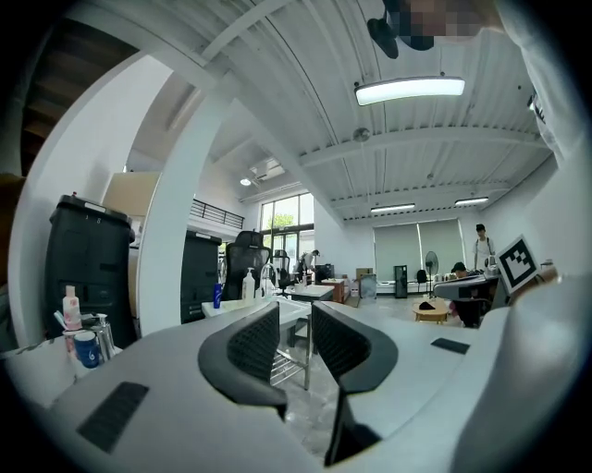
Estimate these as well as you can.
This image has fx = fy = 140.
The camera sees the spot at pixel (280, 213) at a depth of 7.59 m.
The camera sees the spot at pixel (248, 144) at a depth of 5.45 m.
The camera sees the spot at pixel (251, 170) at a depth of 6.45 m.
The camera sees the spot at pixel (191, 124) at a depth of 0.63 m.
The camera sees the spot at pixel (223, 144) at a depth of 5.30 m.
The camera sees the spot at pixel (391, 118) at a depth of 1.31 m.
